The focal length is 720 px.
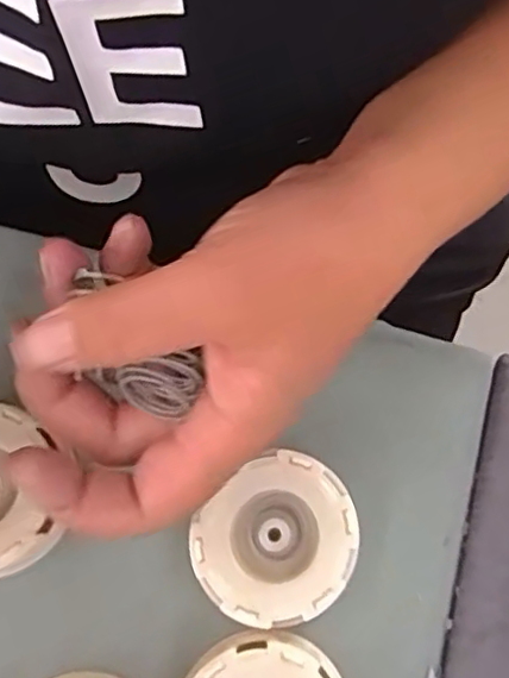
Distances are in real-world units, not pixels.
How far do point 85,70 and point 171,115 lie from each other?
33mm

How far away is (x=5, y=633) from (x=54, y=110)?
0.638 ft

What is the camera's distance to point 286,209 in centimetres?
19.8

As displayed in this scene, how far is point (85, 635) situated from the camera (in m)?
0.288

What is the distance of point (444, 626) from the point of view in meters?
0.278

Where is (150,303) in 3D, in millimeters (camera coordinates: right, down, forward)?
(-28, -10, 197)

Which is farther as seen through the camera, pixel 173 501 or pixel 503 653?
pixel 503 653

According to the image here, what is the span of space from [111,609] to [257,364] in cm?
13.9

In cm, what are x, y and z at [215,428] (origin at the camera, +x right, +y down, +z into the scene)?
(-1.1, 2.6, 21.7)

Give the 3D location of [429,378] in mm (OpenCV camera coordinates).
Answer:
(74, 16, 298)

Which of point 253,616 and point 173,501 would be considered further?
point 253,616

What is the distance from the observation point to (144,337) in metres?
0.198

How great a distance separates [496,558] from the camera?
0.902ft

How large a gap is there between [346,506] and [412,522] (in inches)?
1.31

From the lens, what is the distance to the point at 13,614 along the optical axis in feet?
0.952

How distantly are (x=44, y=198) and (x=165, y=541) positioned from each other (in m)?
0.164

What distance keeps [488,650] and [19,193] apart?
27.4 cm

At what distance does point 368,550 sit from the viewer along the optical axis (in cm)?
28.4

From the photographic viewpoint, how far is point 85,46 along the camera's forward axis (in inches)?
8.64

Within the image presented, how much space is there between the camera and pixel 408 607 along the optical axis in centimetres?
28.0
